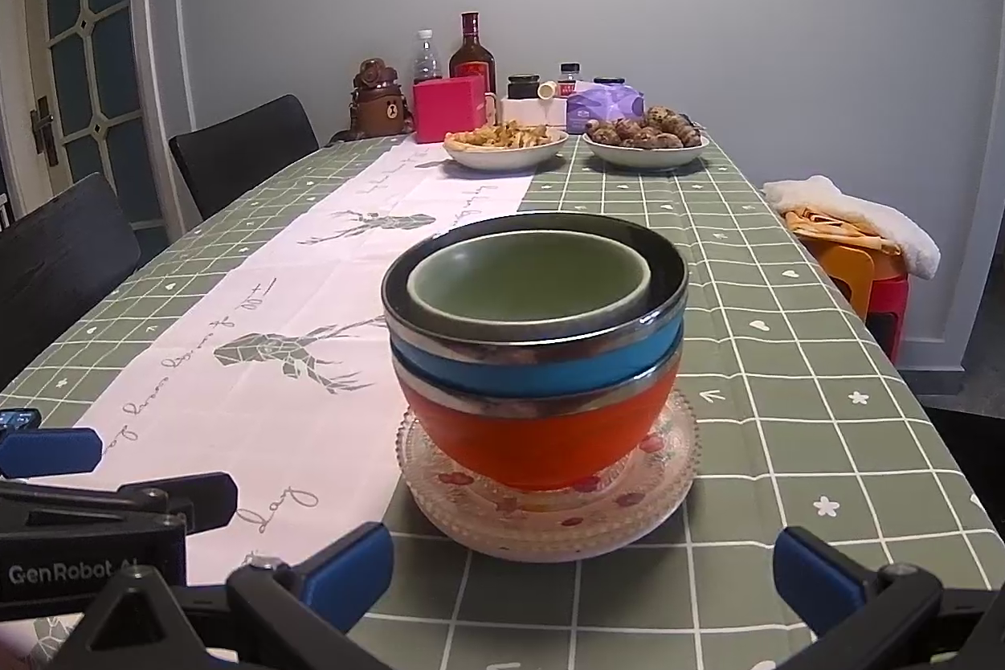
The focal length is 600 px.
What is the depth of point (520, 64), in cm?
119.7
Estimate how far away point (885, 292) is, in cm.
111.7
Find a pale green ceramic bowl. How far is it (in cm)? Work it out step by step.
Pixel: (512, 286)
Edges: (408, 292), (649, 275)
Size in pixels = √((649 - 408)² + (292 - 275)²) = 242 px
Actual size ≈ 9.7 cm
Depth = focal length · actual size / size in pixels = 600 · 9.7 / 242 = 24.0 cm
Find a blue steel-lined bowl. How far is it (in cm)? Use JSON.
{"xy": [556, 365], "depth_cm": 20.6}
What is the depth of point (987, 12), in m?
1.041
